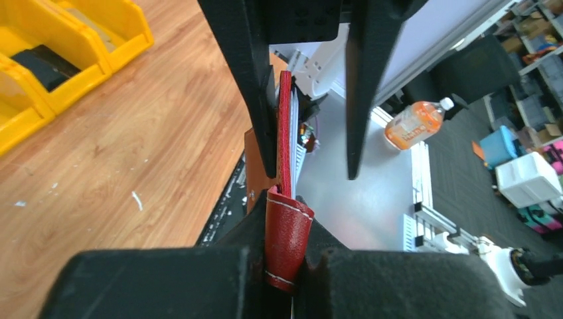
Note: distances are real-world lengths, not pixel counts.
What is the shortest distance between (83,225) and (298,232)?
42.5cm

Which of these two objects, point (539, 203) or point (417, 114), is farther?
point (539, 203)

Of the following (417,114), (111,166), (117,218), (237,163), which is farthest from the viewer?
(417,114)

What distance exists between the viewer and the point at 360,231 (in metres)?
0.668

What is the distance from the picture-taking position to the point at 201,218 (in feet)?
1.586

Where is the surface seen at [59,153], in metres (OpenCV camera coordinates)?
(-0.333, -0.014, 0.415)

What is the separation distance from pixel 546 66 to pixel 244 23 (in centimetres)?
536.3

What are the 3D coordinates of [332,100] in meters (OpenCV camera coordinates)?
(0.139, -0.187, 0.859)

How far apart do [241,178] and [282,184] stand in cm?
46.9

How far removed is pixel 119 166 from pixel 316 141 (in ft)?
1.436

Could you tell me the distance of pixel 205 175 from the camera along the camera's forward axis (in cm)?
52.4

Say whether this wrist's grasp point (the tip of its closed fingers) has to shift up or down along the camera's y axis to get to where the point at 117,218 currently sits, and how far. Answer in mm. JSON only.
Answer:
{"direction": "down", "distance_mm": 63}

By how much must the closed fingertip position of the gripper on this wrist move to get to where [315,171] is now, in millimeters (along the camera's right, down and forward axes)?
(68, 4, 530)

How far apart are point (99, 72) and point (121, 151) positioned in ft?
0.440

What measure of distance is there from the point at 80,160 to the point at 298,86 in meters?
0.387

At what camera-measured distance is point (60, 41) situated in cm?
45.5

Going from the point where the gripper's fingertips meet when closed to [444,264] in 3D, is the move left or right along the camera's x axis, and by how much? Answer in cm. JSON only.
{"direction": "right", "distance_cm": 1.9}

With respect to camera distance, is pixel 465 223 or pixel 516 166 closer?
pixel 465 223

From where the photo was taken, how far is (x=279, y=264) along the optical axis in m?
0.076

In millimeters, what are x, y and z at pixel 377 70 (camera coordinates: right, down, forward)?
(36, -36, 113)

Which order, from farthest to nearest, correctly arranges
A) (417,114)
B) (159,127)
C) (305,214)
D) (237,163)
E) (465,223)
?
(465,223) → (417,114) → (237,163) → (159,127) → (305,214)

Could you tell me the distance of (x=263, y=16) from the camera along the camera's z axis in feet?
0.463

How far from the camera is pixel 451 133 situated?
329.3cm

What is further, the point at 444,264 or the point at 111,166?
the point at 111,166

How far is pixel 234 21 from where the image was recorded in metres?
0.103

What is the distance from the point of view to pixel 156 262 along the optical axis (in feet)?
0.111

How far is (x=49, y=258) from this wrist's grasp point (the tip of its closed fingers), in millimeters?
378
